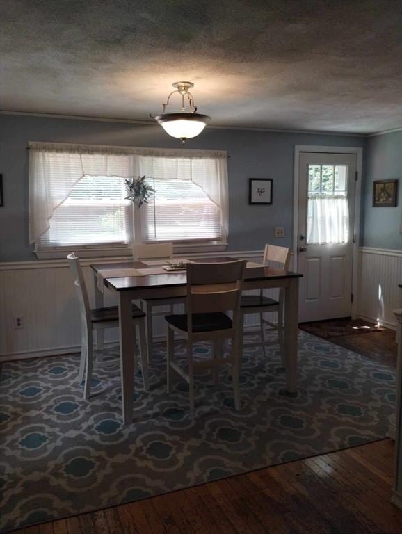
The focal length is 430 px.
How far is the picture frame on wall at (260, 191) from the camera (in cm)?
470.7
